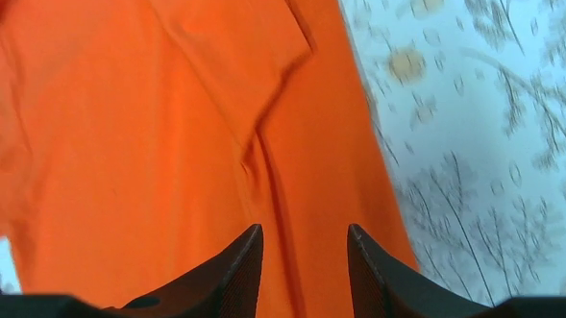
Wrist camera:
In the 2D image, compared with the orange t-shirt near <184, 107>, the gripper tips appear lower.
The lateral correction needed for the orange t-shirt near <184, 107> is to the left.
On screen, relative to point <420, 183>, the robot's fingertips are lower.
